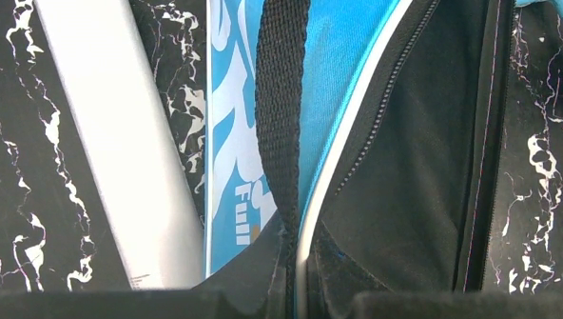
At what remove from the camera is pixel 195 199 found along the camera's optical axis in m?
0.362

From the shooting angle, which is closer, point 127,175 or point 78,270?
point 127,175

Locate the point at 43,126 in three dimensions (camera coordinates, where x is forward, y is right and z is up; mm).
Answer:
(364, -204, 28)

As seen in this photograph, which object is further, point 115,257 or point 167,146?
point 115,257

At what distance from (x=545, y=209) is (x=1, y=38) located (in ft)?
1.671

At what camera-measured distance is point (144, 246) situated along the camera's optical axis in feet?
1.044

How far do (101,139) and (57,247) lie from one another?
11.8cm

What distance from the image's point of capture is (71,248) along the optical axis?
1.189 feet

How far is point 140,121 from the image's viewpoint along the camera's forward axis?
0.317 metres

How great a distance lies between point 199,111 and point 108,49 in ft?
0.280

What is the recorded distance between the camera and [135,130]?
316 millimetres

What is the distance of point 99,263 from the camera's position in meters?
0.362

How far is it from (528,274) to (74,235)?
16.22 inches

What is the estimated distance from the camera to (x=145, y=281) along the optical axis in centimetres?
31.7

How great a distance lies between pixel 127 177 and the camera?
12.40 inches

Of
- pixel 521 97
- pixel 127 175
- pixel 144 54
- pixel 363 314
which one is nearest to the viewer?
pixel 363 314

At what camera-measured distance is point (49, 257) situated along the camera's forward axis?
36.2 cm

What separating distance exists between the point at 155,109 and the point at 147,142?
0.027 meters

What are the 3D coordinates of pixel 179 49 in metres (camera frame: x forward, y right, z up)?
(0.368, -0.089, 0.095)

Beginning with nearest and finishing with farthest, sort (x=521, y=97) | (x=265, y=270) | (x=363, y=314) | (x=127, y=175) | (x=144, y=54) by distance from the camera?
(x=363, y=314) → (x=265, y=270) → (x=127, y=175) → (x=144, y=54) → (x=521, y=97)

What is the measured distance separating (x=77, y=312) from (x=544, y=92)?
0.437 meters

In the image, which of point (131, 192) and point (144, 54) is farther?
point (144, 54)

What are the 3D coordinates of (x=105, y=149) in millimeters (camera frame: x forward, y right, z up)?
(313, -131, 7)
